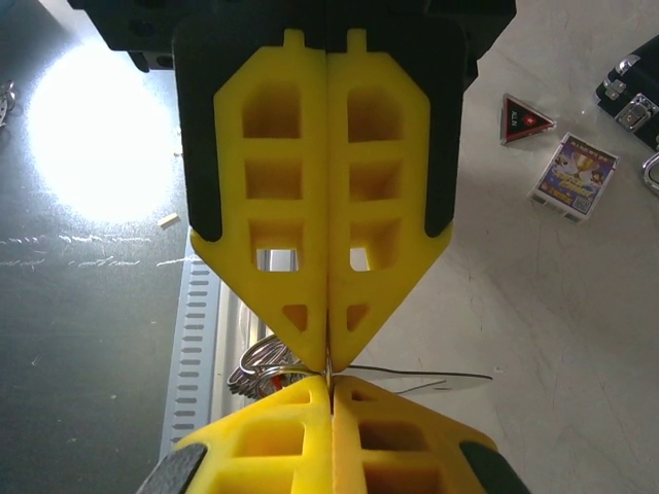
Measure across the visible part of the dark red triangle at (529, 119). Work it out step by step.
Actual size ≈ 5.8 cm
Endpoints: (501, 118), (553, 120)
Size in pixels = √((553 - 501)² + (120 - 118)²) = 52 px
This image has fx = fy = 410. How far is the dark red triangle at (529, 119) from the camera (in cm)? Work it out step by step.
Depth = focal length · actual size / size in pixels = 410 · 5.8 / 52 = 45.7 cm
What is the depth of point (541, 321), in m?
0.382
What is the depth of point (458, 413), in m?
0.355
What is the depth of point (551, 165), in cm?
42.3
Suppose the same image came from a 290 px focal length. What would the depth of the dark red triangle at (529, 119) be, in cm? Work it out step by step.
Depth = focal length · actual size / size in pixels = 290 · 5.8 / 52 = 32.3 cm
